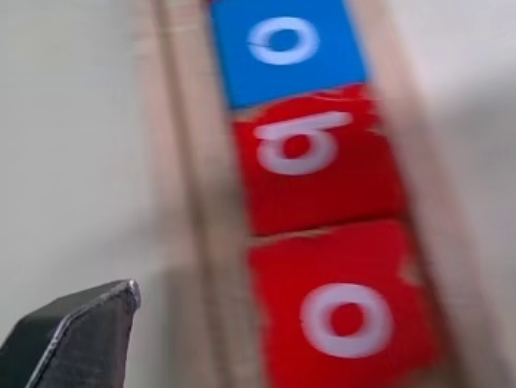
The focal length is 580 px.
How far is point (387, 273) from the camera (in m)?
0.110
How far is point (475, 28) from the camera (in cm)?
13.9
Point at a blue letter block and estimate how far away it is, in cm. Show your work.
Position in the image: (286, 40)
Edge pixels: (220, 55), (351, 27)
Size in the image = sqrt((351 - 220)^2 + (55 - 27)^2) = 134 px
True size: about 3.0 cm
Distance from the camera = focal length * true size / size in the image = 580 * 3.0 / 134 = 13.0 cm
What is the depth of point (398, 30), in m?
0.139
